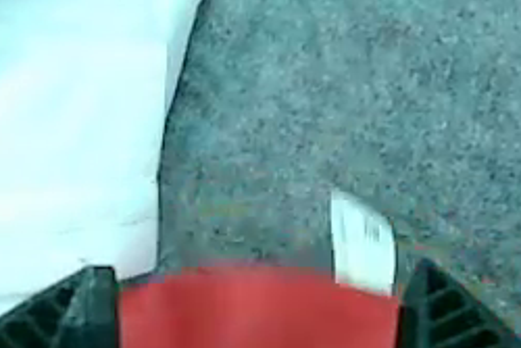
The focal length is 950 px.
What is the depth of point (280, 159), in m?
0.194
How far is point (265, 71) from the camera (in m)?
0.195
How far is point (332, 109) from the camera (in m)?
0.197
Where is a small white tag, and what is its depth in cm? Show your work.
Position in the image: (359, 232)
Opposite edges: (332, 242), (394, 242)
Size in pixels = 394 - 332 = 62 px
Physical size ≈ 1.3 cm
Depth = focal length × physical size / size in pixels = 950 × 1.3 / 62 = 19.9 cm
